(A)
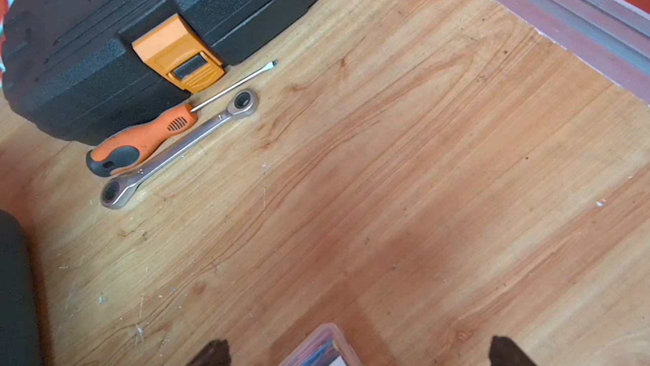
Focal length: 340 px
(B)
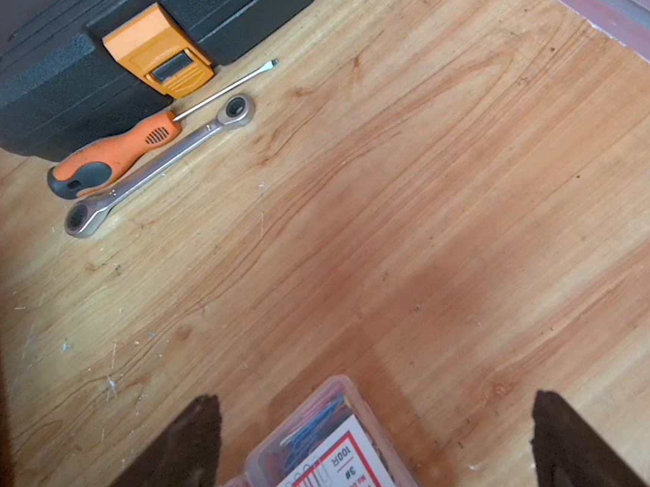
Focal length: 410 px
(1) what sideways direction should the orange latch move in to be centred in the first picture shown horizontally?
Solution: Right
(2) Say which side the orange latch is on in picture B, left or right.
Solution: Left
